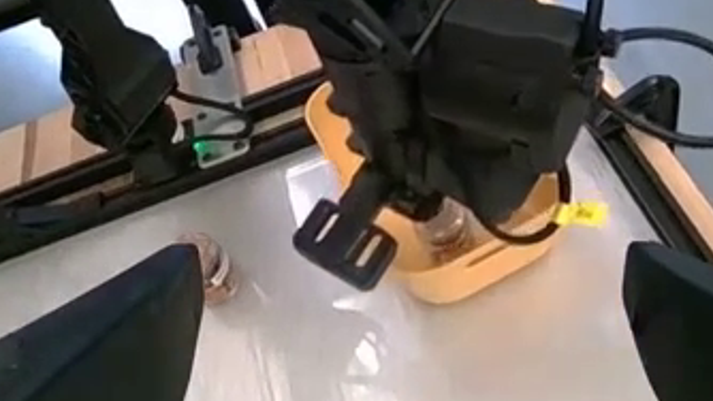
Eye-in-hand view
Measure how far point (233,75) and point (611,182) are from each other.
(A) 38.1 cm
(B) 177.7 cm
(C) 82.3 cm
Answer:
(A) 38.1 cm
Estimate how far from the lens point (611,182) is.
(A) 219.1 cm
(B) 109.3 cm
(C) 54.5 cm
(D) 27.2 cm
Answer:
(C) 54.5 cm
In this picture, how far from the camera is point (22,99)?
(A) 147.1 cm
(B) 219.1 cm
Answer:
(B) 219.1 cm
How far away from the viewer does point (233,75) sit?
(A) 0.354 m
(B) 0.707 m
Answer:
(B) 0.707 m
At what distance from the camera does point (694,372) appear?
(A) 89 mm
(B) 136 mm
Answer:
(A) 89 mm
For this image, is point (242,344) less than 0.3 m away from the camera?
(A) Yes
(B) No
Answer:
(B) No
